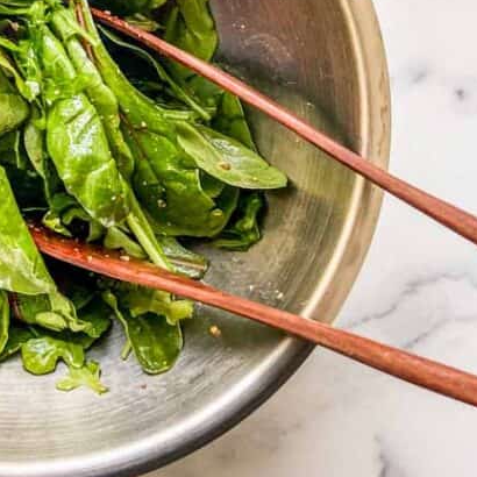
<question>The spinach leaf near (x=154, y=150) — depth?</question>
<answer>0.618 meters.</answer>
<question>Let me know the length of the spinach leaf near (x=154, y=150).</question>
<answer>0.100 meters.</answer>
